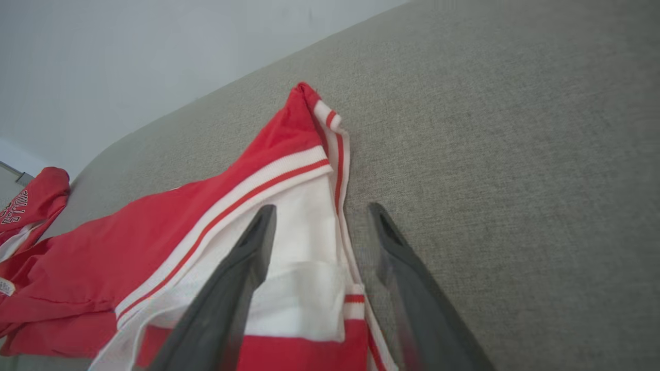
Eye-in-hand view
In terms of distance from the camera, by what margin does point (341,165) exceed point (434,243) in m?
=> 0.04
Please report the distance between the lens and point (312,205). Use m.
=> 0.14
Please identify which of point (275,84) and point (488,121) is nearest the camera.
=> point (488,121)
